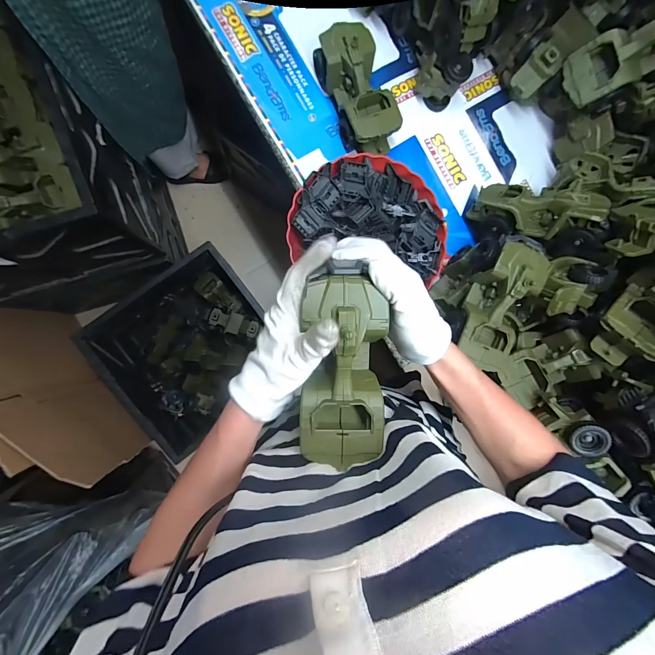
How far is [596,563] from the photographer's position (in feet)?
0.624

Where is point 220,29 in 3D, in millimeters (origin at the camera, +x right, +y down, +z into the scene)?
(-171, -475, 525)

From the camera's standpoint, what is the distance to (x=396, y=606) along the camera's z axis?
16.3cm

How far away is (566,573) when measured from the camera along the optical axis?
171 millimetres

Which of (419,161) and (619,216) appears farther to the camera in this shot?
(419,161)

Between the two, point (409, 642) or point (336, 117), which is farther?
point (336, 117)

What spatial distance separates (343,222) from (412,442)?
366mm

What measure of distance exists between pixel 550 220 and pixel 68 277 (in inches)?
40.05

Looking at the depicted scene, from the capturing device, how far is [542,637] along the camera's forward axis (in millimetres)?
146

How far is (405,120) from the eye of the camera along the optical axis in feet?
1.849

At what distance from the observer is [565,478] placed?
0.297 meters

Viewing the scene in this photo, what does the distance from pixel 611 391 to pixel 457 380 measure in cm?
27.5

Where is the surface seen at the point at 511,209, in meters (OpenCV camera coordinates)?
(0.275, -0.176, 0.492)

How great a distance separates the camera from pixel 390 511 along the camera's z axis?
0.215m

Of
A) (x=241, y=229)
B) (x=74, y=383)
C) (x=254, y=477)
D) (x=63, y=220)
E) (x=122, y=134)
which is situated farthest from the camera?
(x=241, y=229)

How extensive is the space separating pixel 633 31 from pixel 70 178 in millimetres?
890

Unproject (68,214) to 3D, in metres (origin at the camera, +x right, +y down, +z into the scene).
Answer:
(-0.413, -0.180, 0.524)

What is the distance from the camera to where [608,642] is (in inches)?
5.72

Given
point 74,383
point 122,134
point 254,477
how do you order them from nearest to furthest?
point 254,477 < point 122,134 < point 74,383

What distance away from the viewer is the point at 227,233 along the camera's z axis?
4.114 feet

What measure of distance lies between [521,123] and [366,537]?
713mm

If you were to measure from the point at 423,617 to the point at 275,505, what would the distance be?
0.130m

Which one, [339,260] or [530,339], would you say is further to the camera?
[530,339]
